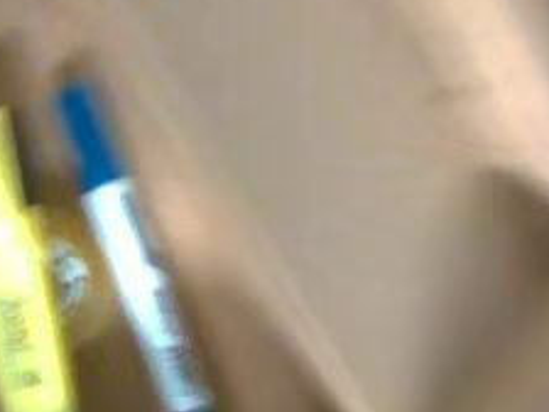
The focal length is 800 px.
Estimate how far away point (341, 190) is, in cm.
26.7
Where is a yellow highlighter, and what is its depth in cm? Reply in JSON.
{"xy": [18, 324], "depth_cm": 28.0}
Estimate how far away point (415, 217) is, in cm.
29.1
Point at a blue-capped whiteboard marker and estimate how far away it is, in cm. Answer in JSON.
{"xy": [143, 283], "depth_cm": 32.3}
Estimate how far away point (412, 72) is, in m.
0.311
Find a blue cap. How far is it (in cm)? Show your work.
Position in the image: (77, 99)
Opposite edges: (68, 84), (102, 183)
Size in the image = sqrt((102 - 68)^2 + (183 - 84)^2) = 105 px
Physical size: about 4.1 cm
Depth = focal length * physical size / size in the image = 800 * 4.1 / 105 = 31.2 cm
